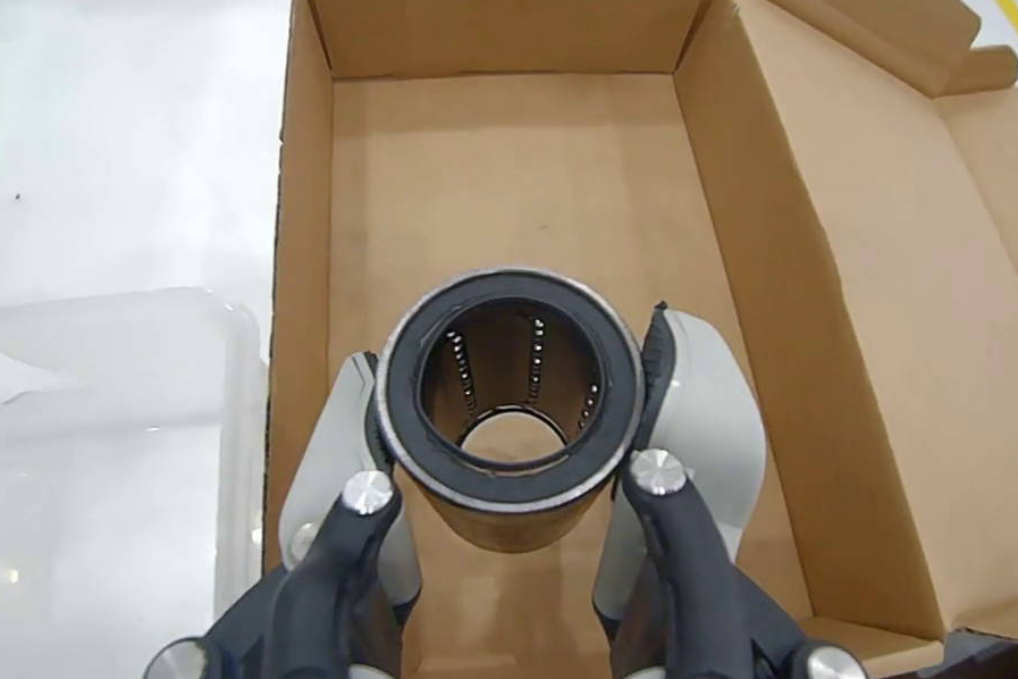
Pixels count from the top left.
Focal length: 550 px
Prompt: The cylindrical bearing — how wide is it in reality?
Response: A grasp on the cylindrical bearing requires a jaw opening of about 5.1 centimeters.

